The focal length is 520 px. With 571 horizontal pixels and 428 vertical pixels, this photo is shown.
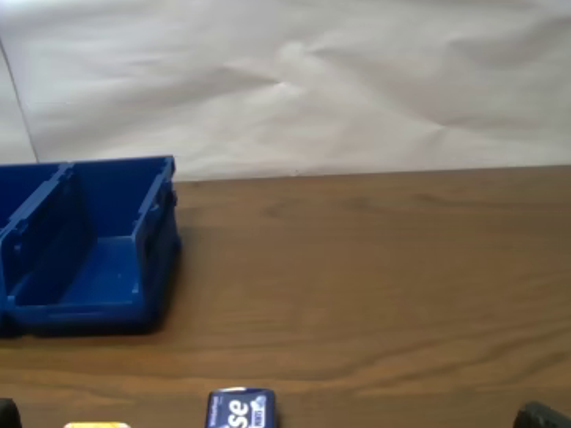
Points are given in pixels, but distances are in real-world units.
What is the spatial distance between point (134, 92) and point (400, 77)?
283 millimetres

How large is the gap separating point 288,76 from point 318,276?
9.06 inches

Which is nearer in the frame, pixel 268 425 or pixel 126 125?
pixel 268 425

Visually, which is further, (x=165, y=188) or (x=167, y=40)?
(x=167, y=40)

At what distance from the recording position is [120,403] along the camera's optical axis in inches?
12.40

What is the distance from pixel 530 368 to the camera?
330 millimetres

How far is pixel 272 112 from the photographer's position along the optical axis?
1.869 ft

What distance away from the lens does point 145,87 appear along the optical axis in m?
0.555

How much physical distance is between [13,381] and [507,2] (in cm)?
54.6

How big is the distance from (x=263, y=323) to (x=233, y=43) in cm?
30.0

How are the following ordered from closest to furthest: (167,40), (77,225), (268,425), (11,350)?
(268,425) < (11,350) < (77,225) < (167,40)

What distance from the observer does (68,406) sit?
31.5 cm

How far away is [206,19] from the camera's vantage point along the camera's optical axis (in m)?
0.522

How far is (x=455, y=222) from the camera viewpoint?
1.662 feet

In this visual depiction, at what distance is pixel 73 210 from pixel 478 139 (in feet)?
1.435

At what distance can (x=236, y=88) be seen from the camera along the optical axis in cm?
55.6

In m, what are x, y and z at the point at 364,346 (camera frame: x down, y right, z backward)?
(0.092, 0.055, -0.355)

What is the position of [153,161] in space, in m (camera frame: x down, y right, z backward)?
(-0.047, -0.118, -0.460)

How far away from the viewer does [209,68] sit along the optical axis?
54.6 centimetres

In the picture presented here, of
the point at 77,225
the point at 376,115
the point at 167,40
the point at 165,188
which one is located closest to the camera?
the point at 165,188

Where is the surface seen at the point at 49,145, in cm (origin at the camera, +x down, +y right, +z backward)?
(-7.8, -27.1, -58.7)

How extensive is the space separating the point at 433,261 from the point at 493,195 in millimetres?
155
